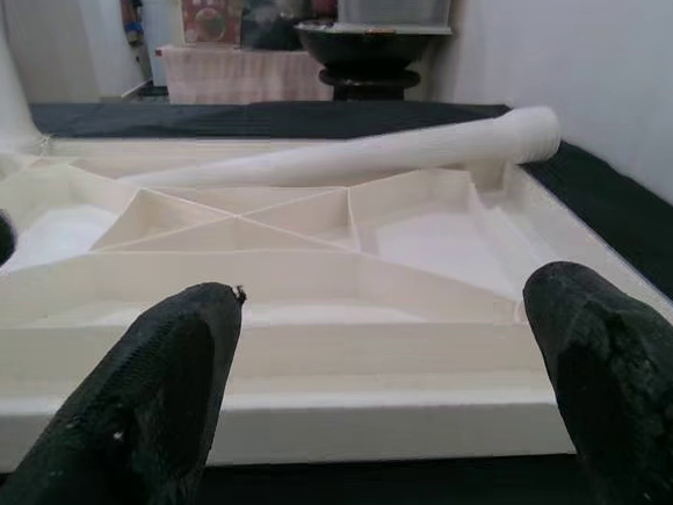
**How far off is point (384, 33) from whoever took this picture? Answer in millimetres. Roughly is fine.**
~895mm

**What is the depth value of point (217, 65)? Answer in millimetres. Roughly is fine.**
~1170mm

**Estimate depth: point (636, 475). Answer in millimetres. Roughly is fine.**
~66mm

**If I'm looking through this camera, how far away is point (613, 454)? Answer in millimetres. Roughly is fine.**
~70mm

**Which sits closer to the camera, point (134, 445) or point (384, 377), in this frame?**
Point (134, 445)

